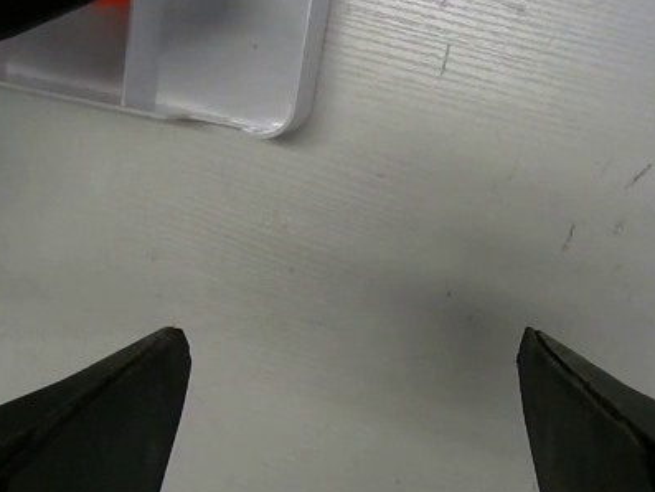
<question>If the hand keeps moving straight where it points, how far until the fingertips are level with the white plastic tray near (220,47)?</question>
<answer>0.199 m.</answer>
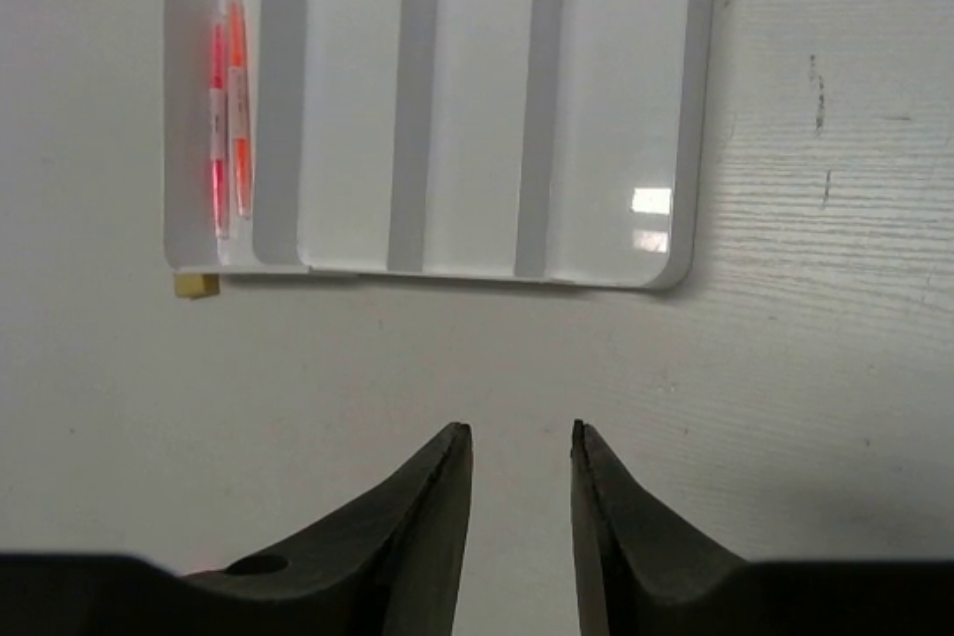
<question>If the hand keeps moving straight where it points, how far until the fingertips are level with the pink pen near (218,103)?</question>
<answer>0.356 m.</answer>
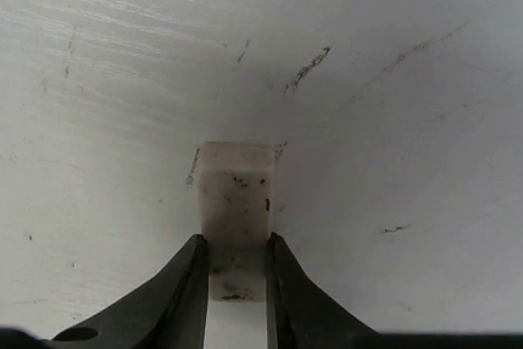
<question>If the hand keeps moving straight where it points, how far until the fingertips are level with the small beige eraser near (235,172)?</question>
<answer>0.006 m.</answer>
